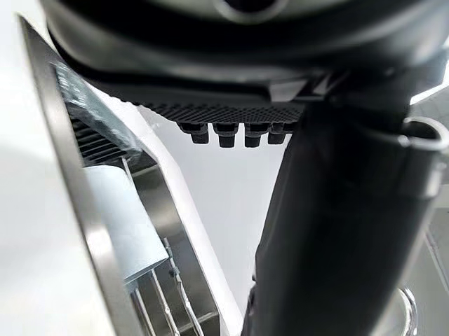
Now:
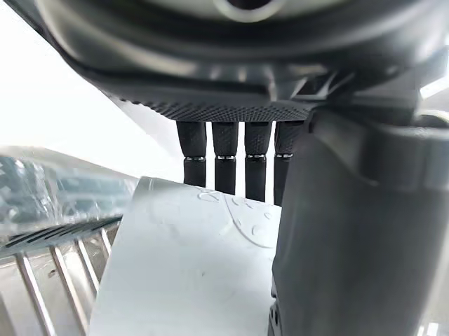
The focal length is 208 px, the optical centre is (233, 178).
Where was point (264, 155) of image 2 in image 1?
hidden
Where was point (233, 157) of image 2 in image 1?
hidden
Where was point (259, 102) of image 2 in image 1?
on the gripper
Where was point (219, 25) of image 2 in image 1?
on the gripper
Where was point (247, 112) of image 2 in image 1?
on the gripper
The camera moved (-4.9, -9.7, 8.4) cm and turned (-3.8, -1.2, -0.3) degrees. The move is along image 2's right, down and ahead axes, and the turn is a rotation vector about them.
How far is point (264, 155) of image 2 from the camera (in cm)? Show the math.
Match in image 1: hidden, so can't triangulate
Depth ≈ 13.4 cm
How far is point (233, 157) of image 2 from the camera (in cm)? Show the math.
Match in image 1: hidden, so can't triangulate
Depth ≈ 13.7 cm
